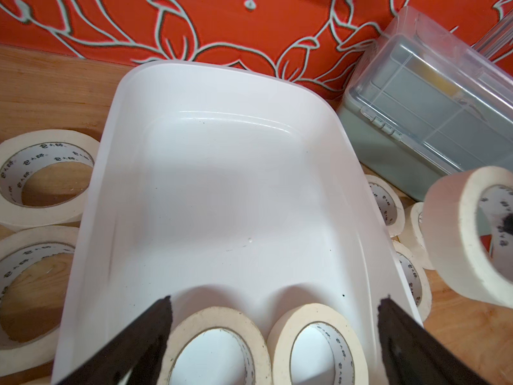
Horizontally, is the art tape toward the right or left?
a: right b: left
a
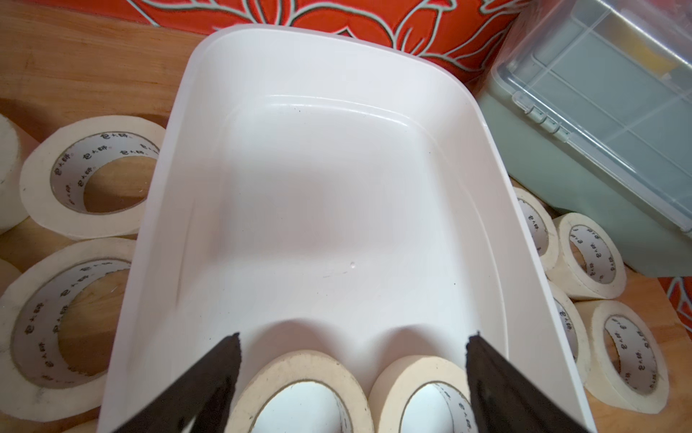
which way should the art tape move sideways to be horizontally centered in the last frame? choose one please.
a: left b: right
a
